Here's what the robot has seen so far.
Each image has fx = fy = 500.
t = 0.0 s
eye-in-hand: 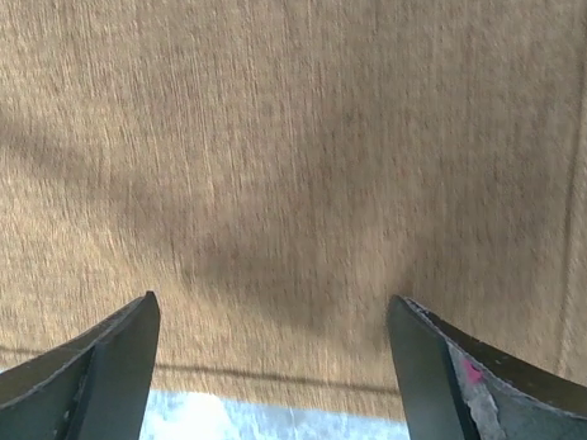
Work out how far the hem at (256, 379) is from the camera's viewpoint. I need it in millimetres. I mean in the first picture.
174 millimetres
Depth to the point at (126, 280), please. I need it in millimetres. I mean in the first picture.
176 millimetres
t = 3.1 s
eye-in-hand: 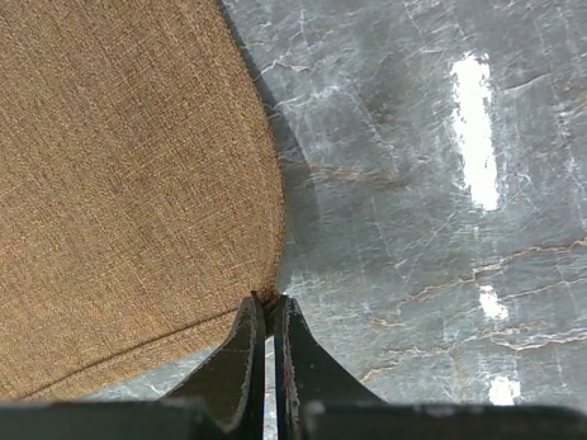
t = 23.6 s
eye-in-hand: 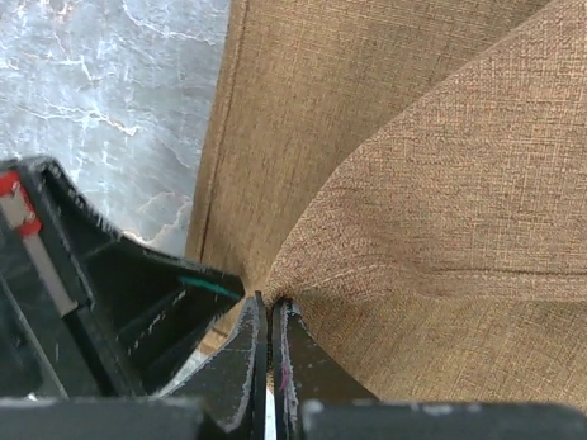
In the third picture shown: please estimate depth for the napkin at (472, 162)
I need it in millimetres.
176 millimetres
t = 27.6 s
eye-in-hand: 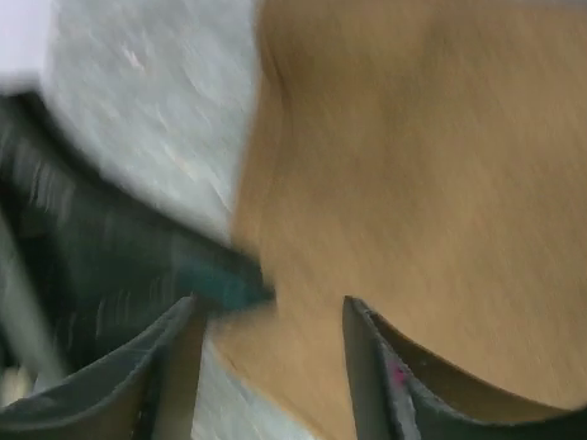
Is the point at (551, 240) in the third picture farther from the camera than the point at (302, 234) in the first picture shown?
Yes
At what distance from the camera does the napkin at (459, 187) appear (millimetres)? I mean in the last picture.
216 millimetres
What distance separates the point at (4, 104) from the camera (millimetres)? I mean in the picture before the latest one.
308 millimetres
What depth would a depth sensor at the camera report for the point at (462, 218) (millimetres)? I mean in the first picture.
144 millimetres
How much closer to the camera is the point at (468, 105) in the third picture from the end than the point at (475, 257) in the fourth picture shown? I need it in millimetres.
77 millimetres
